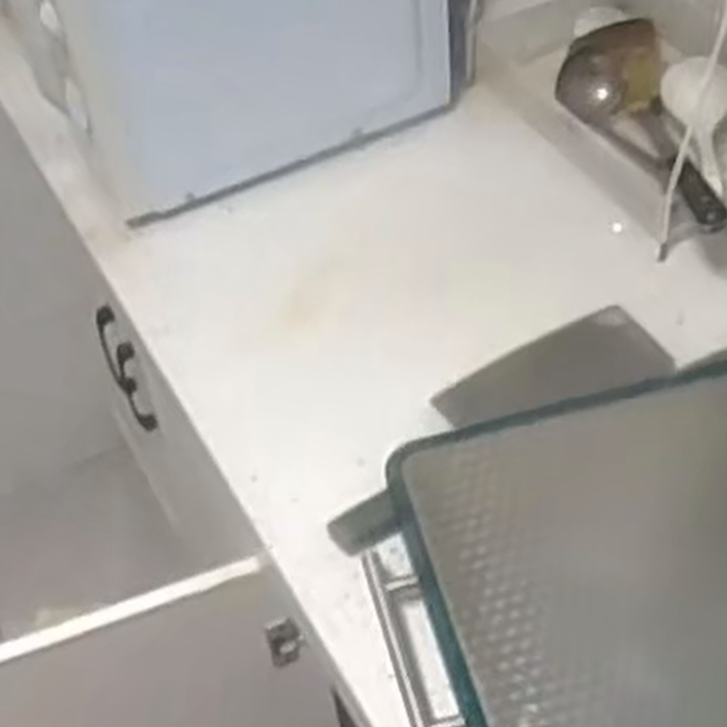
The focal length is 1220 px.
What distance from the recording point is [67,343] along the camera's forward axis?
1752mm

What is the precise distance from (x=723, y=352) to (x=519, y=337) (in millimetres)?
153

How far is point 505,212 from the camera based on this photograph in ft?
3.43

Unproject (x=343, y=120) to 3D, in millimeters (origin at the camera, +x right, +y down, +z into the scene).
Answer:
(-18, -213, 1089)

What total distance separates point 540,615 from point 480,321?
290mm

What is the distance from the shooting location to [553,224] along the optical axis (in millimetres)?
1025

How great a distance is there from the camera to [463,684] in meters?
0.72

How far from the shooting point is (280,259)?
1.04m

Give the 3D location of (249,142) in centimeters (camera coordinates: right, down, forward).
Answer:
(-9.8, -19.0, 106.0)

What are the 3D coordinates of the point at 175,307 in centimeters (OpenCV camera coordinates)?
(-15.4, -4.5, 99.8)

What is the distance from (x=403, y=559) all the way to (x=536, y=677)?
122mm

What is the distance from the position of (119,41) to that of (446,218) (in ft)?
1.00

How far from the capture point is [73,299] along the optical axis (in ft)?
5.68

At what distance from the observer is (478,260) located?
1012 millimetres

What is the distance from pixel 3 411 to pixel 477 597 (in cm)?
111.2

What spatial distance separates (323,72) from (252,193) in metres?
0.12

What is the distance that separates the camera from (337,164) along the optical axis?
3.632ft

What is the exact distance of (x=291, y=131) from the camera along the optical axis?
42.28 inches
